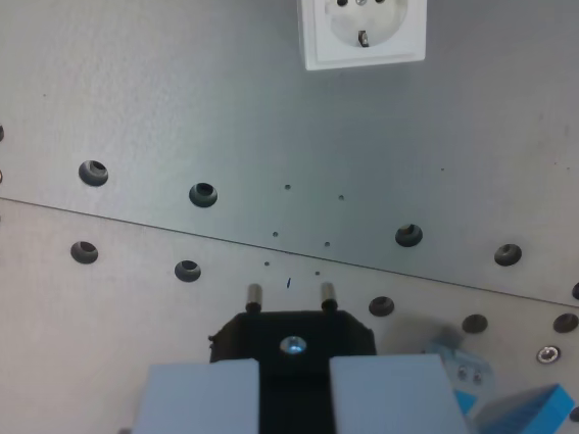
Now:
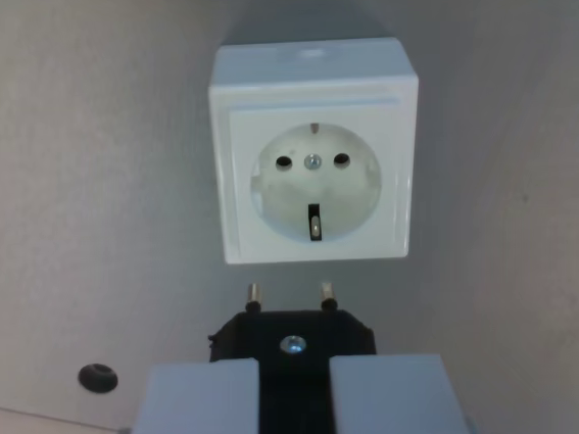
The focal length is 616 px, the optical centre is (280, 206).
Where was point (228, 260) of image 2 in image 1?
[307, 67]
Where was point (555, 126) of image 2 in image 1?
out of view
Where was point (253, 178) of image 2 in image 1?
[326, 3]
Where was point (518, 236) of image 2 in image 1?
[499, 69]
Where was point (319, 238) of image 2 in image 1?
[367, 45]
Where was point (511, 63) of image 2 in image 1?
out of view
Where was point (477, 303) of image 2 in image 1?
[472, 124]
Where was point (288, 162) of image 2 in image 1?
[345, 2]
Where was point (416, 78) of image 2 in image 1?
out of view
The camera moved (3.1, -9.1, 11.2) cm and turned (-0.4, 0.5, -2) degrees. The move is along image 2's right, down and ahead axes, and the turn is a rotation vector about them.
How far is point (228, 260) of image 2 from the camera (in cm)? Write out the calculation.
In image 1: (307, 67)
Lens distortion: small
Corrected for the turn = (307, 67) rotated by (0.4, -0.5, 2) degrees = (307, 63)
Shift in y = 63 - 260 = -197 px
Pixels from centre = 63 - 206 = -143 px
Depth = (focal length * move down - pixels from centre * move ahead) / shift = (616 * (-9.1) - (-143) * 11.2) / (-197) = (-5605.6 - (-1601.6)) / (-197) = -4004 / (-197) = 20.3 cm
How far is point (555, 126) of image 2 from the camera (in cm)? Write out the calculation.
In image 1: out of view, so can't triangulate
Estimated depth ~ 23.1 cm
